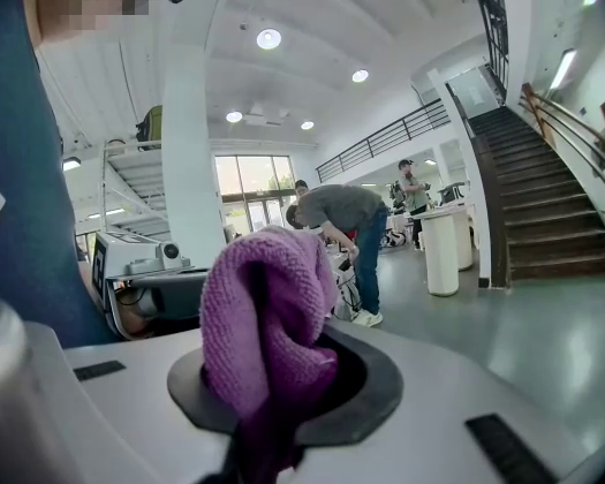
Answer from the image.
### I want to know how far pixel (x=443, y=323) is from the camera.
Maybe 1.04 metres.

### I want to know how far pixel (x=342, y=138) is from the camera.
Maybe 6.26 metres.

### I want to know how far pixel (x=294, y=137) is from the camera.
Maybe 6.75 metres.

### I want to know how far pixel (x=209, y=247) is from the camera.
Maybe 0.80 metres.

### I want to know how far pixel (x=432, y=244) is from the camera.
Maybe 1.38 metres.

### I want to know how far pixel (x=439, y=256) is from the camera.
Maybe 1.34 metres.

